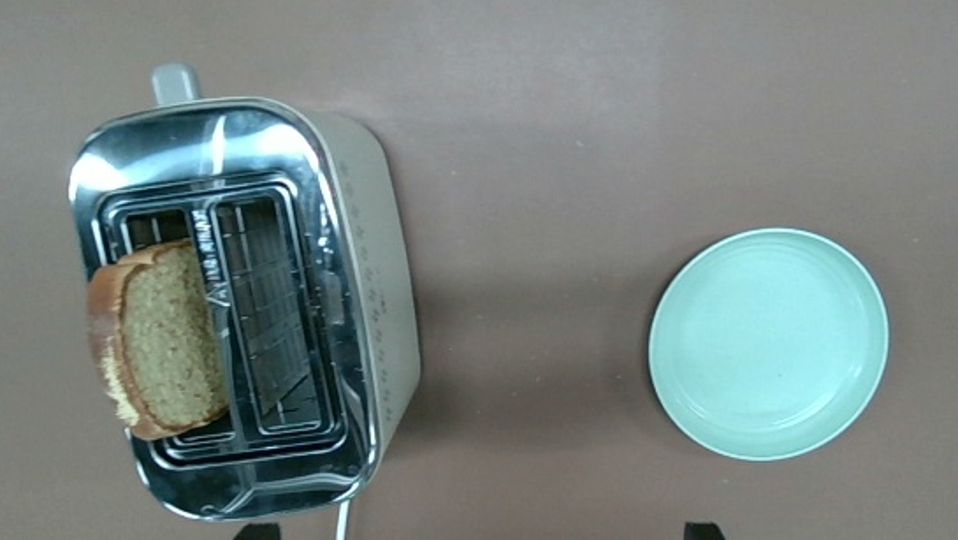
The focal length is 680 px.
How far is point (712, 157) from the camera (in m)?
0.56
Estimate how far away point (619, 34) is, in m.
0.54
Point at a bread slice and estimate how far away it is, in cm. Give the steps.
Location: (153, 342)
Opposite edges: (132, 254), (175, 432)
Span in the image = sqrt((175 - 132)**2 + (432 - 254)**2) = 183 px
Real span ~ 10.1 cm
Distance = focal length * real span / span in the image = 680 * 10.1 / 183 = 37.5 cm
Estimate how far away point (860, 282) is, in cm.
55.8
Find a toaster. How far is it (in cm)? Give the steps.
Location: (282, 197)
Opposite edges: (211, 99), (299, 509)
Span in the image = sqrt((299 - 211)**2 + (509 - 99)**2) = 419 px
Real span ~ 24.6 cm
Distance = focal length * real span / span in the image = 680 * 24.6 / 419 = 39.9 cm
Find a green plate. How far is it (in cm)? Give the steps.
Location: (770, 329)
Opposite edges: (649, 344), (886, 344)
Span in the image = 886 - 649 = 237 px
Real span ~ 19.8 cm
Distance = focal length * real span / span in the image = 680 * 19.8 / 237 = 56.8 cm
